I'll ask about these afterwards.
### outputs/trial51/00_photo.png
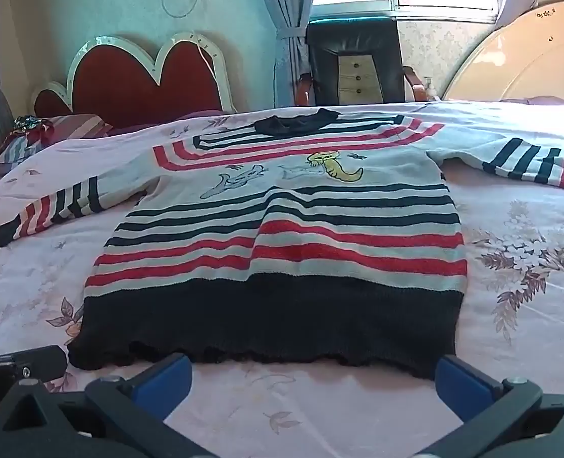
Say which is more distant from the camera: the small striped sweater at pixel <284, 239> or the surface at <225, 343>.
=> The small striped sweater at pixel <284, 239>, by depth.
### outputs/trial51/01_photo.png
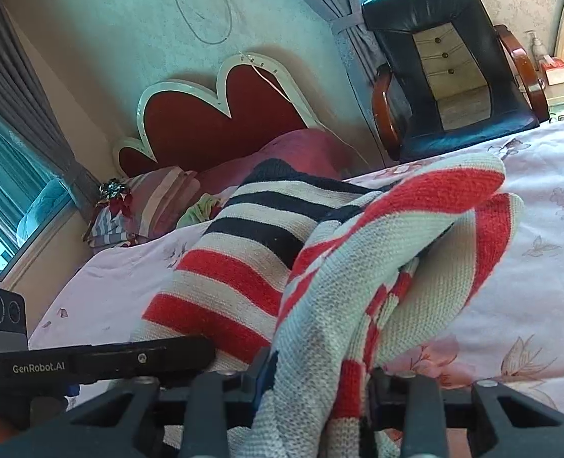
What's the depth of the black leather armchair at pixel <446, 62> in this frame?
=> About 1239 millimetres from the camera.
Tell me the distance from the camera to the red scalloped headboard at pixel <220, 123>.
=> Roughly 1915 millimetres from the viewpoint.
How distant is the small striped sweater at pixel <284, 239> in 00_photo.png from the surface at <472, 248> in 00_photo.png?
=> roughly 195 millimetres
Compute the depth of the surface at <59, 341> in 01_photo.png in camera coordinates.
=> About 727 millimetres.
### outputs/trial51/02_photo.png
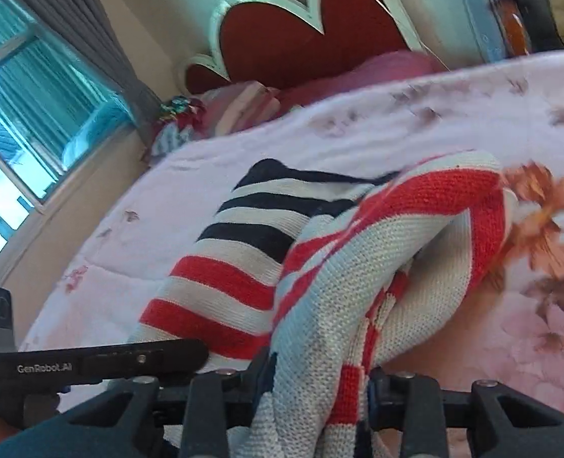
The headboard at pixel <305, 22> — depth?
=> About 1566 millimetres from the camera.
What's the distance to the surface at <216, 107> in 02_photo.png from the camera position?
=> It's about 1609 millimetres away.
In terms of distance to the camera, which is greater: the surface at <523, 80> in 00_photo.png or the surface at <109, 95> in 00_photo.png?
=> The farther one is the surface at <109, 95> in 00_photo.png.
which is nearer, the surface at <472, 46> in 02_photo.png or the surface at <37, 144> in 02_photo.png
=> The surface at <472, 46> in 02_photo.png is in front.
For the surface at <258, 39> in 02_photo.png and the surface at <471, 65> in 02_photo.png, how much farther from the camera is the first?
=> 364 millimetres.
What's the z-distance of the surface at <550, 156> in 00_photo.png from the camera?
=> About 472 millimetres.
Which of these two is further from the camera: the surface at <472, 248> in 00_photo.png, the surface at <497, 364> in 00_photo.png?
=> The surface at <472, 248> in 00_photo.png is more distant.
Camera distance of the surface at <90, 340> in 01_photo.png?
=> Maybe 653 millimetres.
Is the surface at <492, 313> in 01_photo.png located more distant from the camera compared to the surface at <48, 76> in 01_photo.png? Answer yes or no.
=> No.
